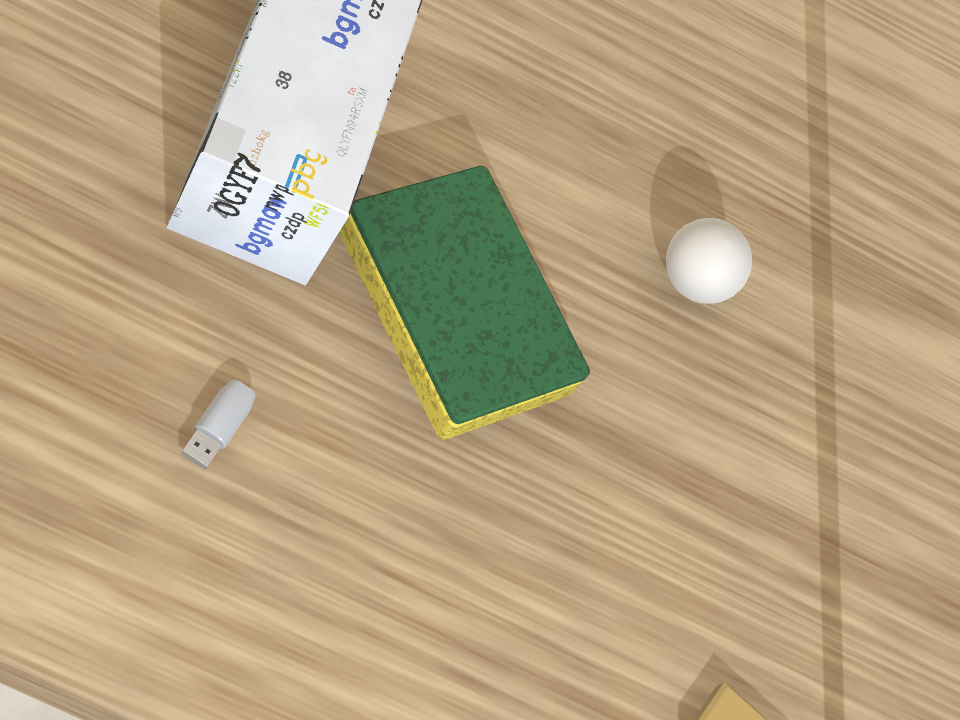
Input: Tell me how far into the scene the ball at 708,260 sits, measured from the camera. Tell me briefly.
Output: Roughly 34.3 inches from the viewpoint.
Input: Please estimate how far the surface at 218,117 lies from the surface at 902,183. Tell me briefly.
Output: Just about 15.1 inches.
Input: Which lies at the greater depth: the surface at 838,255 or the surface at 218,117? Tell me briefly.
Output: Probably the surface at 838,255.
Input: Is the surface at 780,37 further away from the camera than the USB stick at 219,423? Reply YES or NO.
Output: YES
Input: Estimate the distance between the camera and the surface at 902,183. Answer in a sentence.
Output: It's 38.7 inches away.
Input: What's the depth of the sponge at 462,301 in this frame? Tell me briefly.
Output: Somewhere near 32.7 inches.
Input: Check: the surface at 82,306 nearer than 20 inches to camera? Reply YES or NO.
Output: NO
